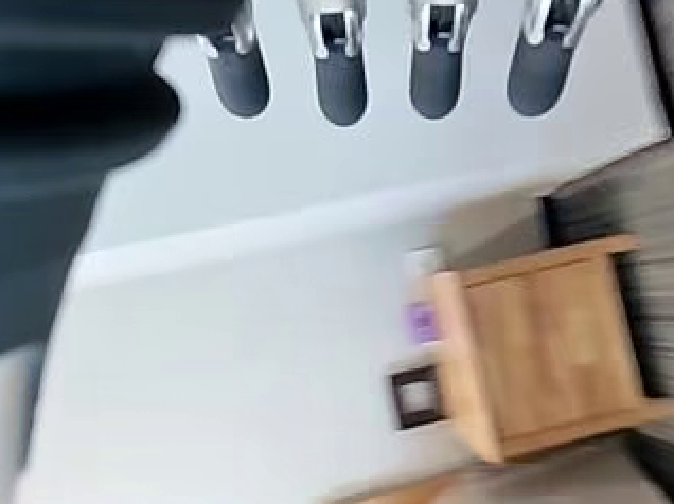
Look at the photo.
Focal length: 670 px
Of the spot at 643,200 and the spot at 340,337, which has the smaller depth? The spot at 643,200 is closer to the camera.
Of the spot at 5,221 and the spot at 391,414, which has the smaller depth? The spot at 5,221 is closer to the camera.
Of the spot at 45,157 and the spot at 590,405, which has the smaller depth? The spot at 45,157 is closer to the camera.
